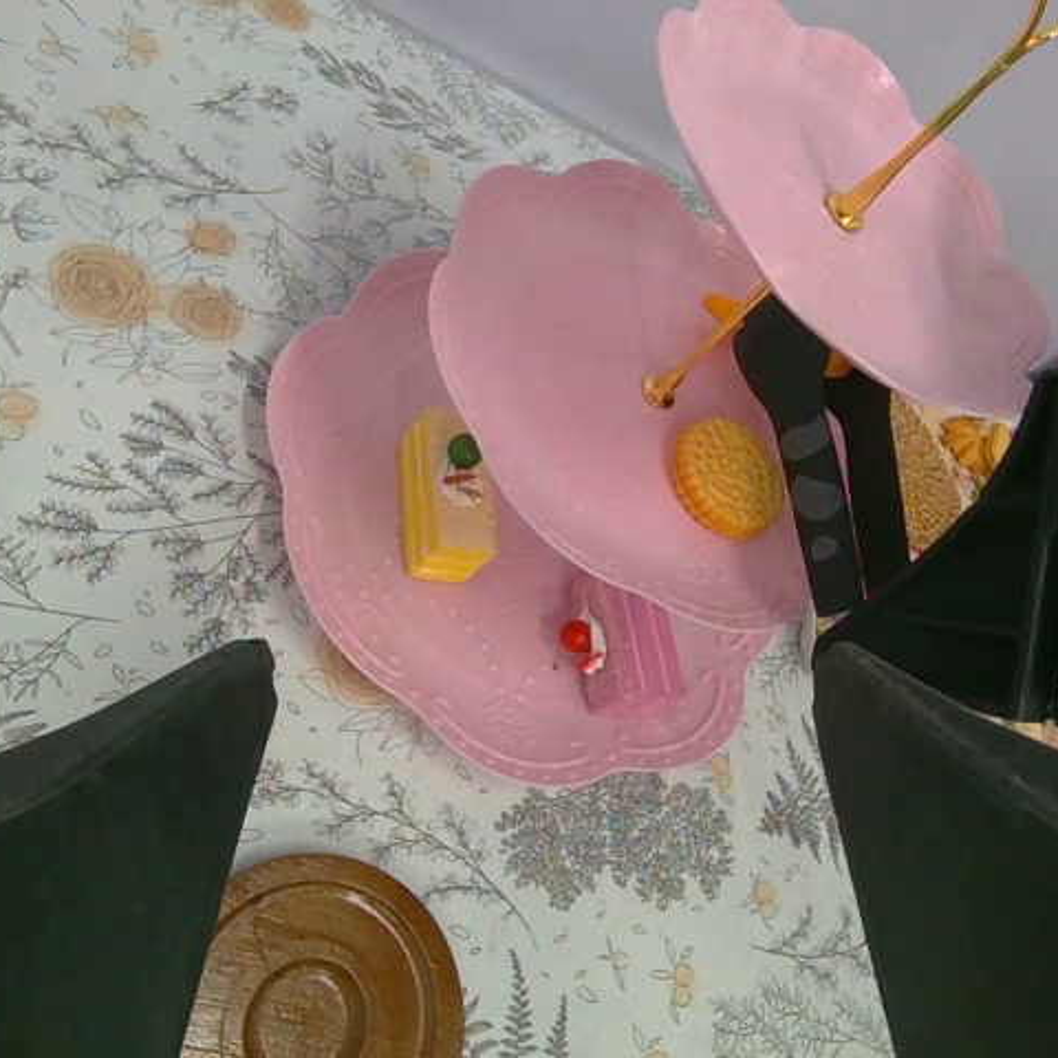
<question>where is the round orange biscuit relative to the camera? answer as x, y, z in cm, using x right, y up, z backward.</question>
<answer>[6.1, 2.3, -35.1]</answer>
